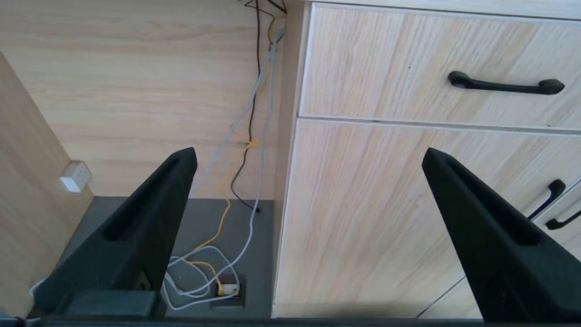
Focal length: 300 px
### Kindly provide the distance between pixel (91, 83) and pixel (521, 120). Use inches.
38.4

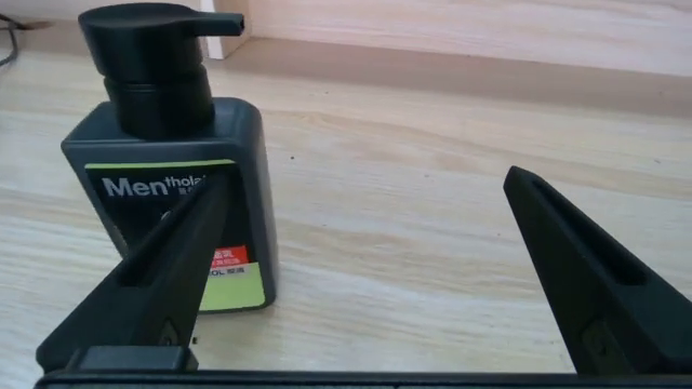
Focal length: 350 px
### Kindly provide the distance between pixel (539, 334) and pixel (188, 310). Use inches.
6.7

